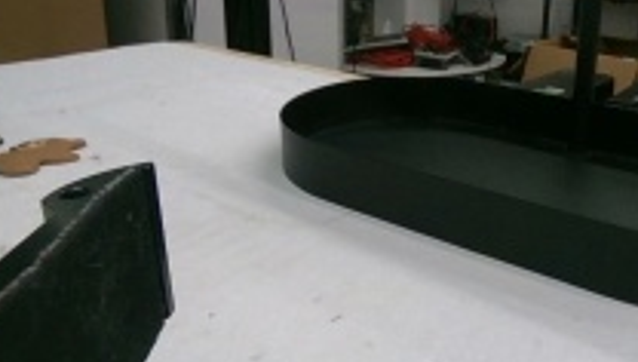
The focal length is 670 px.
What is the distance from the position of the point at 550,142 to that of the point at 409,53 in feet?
8.933

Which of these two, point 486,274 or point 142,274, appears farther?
point 486,274

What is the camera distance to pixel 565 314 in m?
0.229

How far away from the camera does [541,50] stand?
2624mm

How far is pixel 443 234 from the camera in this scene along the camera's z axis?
0.286m

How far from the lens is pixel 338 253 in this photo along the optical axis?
0.922 feet

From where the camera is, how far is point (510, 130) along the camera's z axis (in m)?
0.417

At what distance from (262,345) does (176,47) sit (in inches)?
22.39

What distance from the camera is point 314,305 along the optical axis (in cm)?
24.5

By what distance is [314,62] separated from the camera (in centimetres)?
265.3

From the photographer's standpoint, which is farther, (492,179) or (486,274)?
(492,179)

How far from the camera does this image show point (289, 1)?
2.510 metres

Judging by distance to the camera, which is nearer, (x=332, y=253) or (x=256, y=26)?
(x=332, y=253)

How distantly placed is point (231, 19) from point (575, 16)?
2315mm

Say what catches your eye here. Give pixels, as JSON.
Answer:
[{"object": "tray", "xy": [556, 200]}]

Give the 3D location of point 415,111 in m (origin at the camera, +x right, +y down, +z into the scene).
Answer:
(0.066, -0.047, 0.448)

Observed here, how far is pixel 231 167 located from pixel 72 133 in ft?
0.441

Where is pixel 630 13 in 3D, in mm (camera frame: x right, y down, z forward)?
(1502, -808, 3029)
